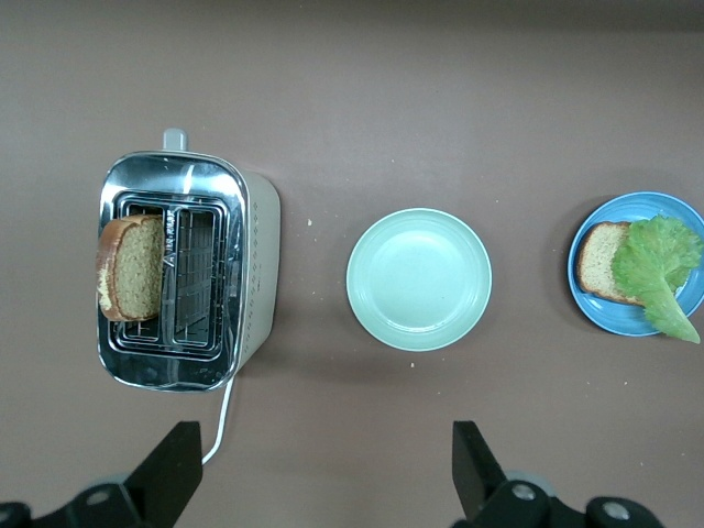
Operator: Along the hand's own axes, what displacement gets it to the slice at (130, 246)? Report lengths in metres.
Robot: Go 0.204 m to the left, 0.062 m up and 0.244 m forward.
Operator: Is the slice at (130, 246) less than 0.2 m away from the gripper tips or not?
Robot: no
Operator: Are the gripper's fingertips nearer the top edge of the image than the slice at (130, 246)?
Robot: No.
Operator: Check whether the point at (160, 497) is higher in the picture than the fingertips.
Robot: No.
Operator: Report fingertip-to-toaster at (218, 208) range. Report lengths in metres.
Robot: It measures 0.310 m.
